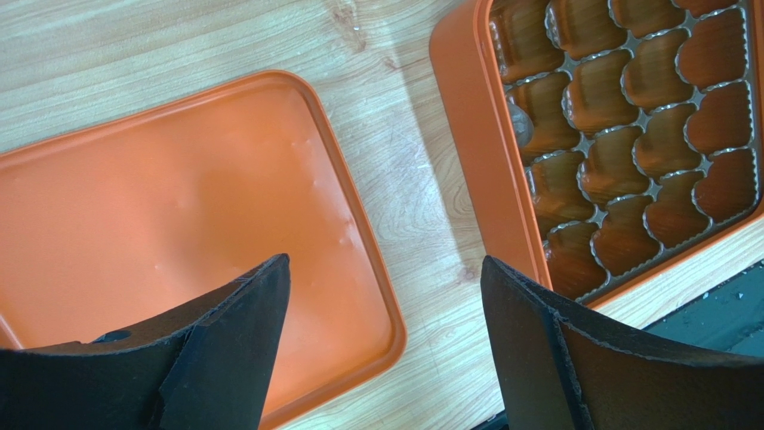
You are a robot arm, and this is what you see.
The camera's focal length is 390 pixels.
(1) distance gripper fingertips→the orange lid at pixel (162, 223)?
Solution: About 0.128 meters.
